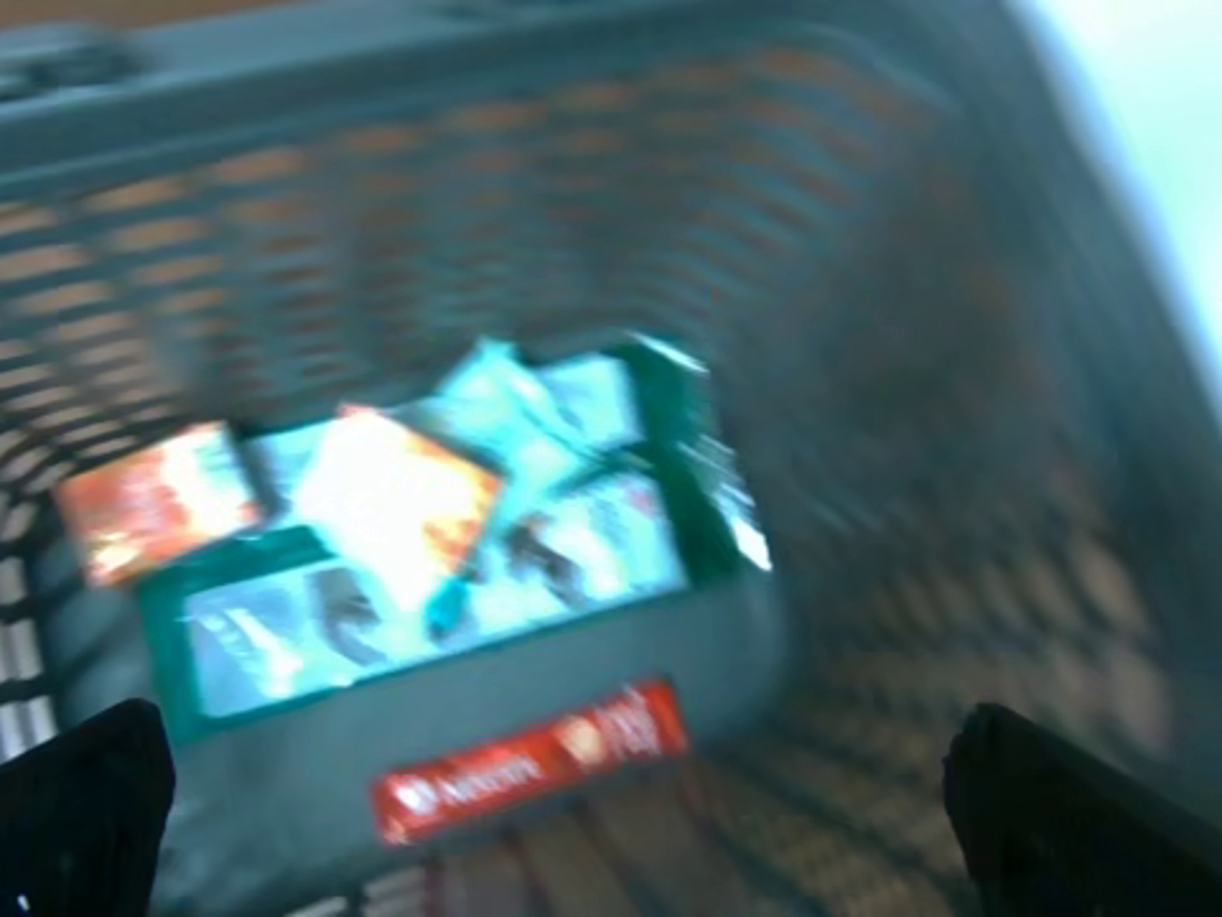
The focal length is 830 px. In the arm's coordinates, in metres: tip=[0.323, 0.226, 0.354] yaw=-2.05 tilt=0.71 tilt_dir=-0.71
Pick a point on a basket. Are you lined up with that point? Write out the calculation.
Basket: pixel (500, 205)
Spot straight below the gripper: (423, 679)
Offset right in the picture: about 0.014 m
Offset up in the picture: about 0.175 m
Picture right, in the arm's axes = (cos(yaw), sin(yaw)) = (cos(-2.05), sin(-2.05)) = (-0.461, -0.887)
Picture up, in the arm's axes = (-sin(yaw), cos(yaw)) = (0.887, -0.461)
Move = offset right * picture right + offset up * picture up = 0.014 * (-0.461, -0.887) + 0.175 * (0.887, -0.461) = (0.149, -0.093) m
Goal = tip + move = (0.323, 0.226) + (0.149, -0.093) = (0.472, 0.133) m
Distance to move = sqrt(0.149^2 + (-0.093)^2) = 0.176 m
Lined up (within 0.02 m)? 0.176 >= 0.02, so no
